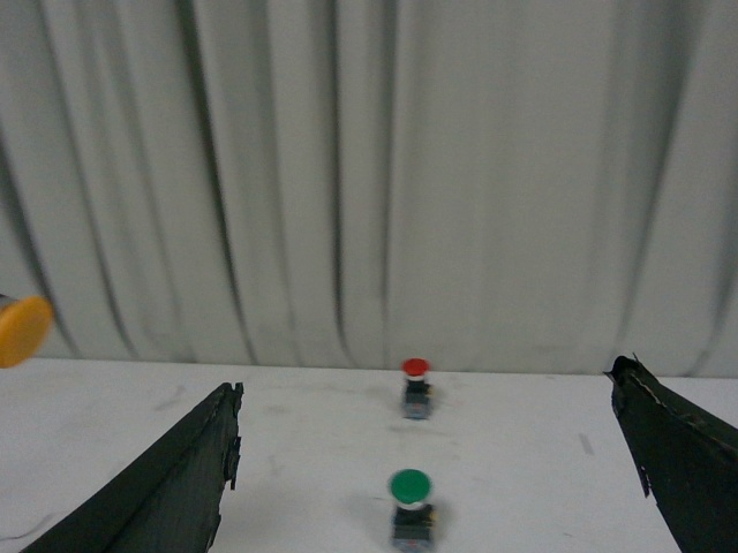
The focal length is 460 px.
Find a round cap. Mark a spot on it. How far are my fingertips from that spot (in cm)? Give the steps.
Where the fingertips would meet: at (405, 385), depth ≈ 10.0 cm
Round cap: at (408, 484), depth ≈ 39.8 cm
Ahead = object depth - fingertip depth = 39.8 - 10.0 = 29.8 cm
Right of the fingertips ≈ 2.6 cm
Down from the fingertips ≈ 15.4 cm
Straight-line distance = sqrt(ahead^2 + right^2 + down^2) = sqrt(29.8^2 + 2.6^2 + 15.4^2) = 33.6 cm
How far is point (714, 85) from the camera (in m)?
0.493
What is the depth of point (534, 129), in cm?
54.9
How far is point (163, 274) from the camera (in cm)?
71.9
